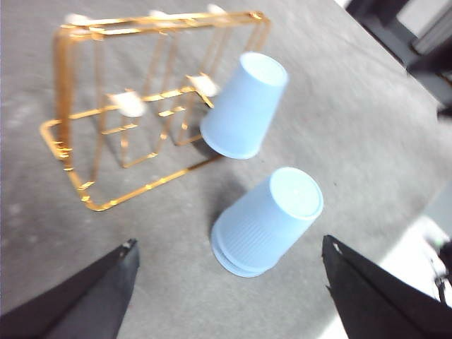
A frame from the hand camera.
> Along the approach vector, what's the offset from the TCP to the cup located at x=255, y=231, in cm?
about 16.5 centimeters
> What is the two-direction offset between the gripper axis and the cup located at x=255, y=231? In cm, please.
2.2 centimeters to the right and 9.4 centimeters down
